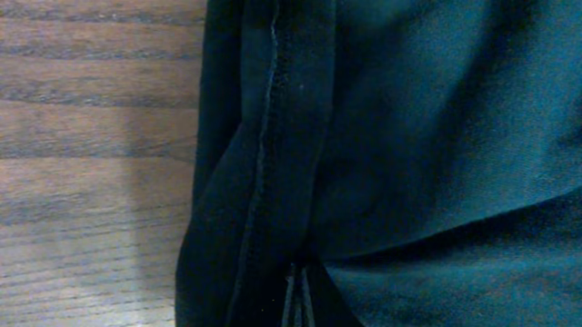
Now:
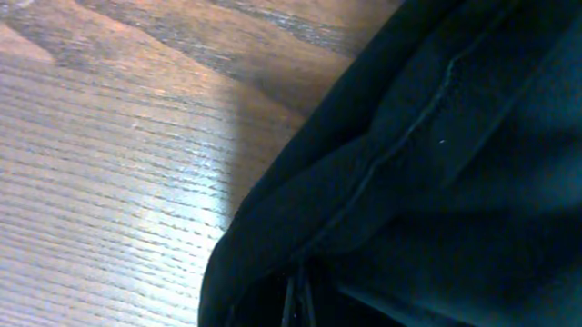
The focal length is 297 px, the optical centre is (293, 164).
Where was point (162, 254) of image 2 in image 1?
out of view
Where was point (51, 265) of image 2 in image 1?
out of view
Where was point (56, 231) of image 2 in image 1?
out of view
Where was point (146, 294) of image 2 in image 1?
out of view
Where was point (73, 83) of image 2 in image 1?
out of view
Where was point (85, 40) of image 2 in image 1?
out of view
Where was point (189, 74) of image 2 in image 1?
out of view
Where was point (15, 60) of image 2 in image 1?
out of view
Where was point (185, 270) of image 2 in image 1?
out of view
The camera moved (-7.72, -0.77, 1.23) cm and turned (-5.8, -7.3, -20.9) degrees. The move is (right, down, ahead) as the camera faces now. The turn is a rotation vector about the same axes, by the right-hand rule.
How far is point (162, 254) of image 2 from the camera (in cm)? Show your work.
Match in image 1: out of view, so can't triangulate
Estimated depth ≈ 10.1 cm
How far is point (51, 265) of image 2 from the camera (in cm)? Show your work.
Match in image 1: out of view, so can't triangulate
Estimated depth ≈ 10.7 cm
